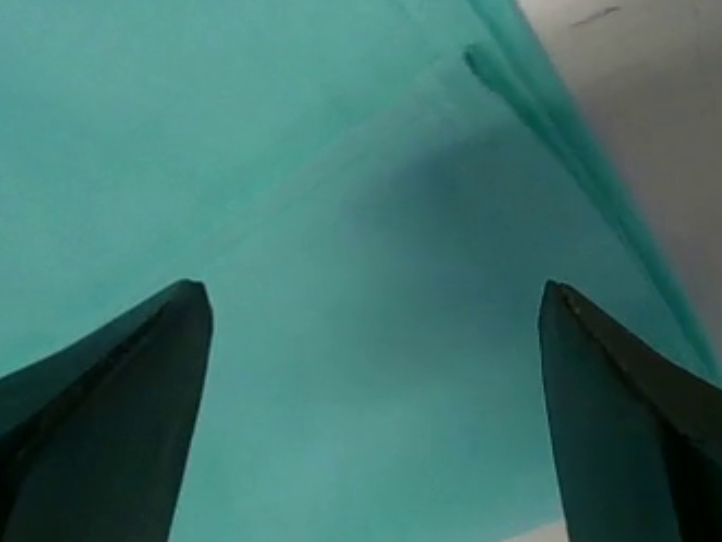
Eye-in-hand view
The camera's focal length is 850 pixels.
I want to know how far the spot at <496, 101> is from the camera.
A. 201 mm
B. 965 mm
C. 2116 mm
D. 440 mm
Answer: A
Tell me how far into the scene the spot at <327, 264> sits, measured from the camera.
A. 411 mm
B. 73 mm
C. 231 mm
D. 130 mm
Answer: C
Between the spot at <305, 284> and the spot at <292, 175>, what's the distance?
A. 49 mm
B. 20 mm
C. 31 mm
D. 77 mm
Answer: C
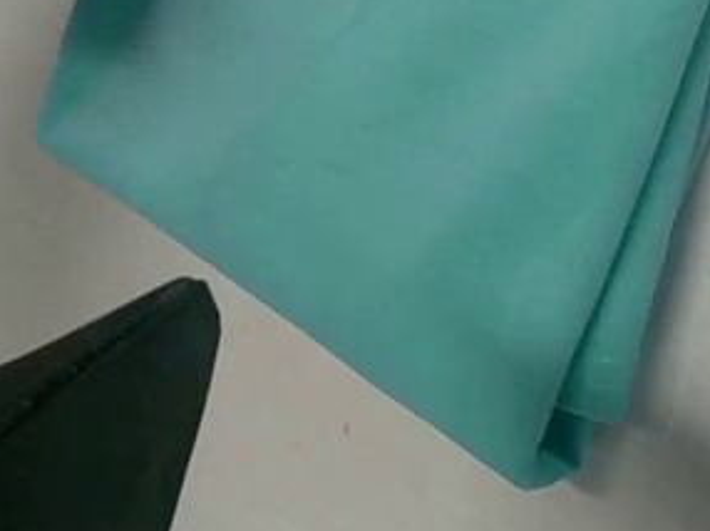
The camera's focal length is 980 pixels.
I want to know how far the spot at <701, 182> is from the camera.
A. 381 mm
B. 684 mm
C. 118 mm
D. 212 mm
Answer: D
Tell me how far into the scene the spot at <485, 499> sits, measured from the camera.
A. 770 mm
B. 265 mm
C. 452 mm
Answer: B
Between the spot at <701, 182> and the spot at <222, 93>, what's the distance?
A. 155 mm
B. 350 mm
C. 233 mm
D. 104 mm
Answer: A
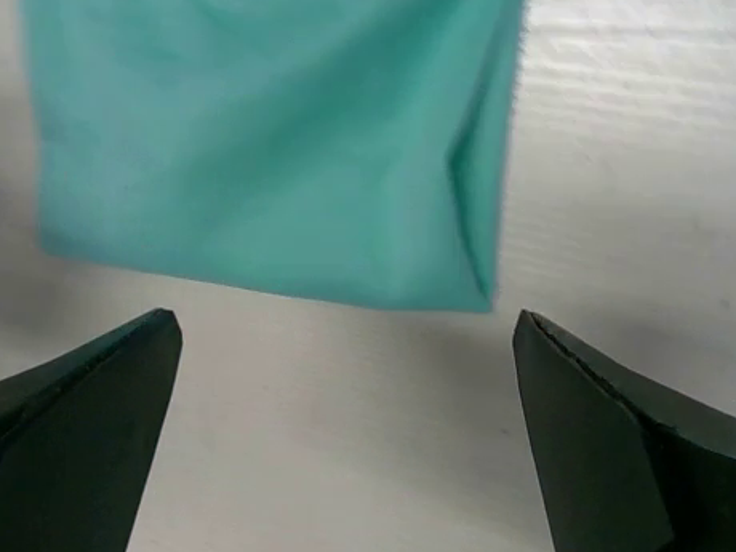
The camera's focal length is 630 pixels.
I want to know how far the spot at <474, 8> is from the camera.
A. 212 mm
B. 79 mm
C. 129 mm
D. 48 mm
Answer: A
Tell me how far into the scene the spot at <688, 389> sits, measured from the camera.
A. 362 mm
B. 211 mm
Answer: B
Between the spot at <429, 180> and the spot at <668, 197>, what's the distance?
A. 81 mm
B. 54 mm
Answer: A
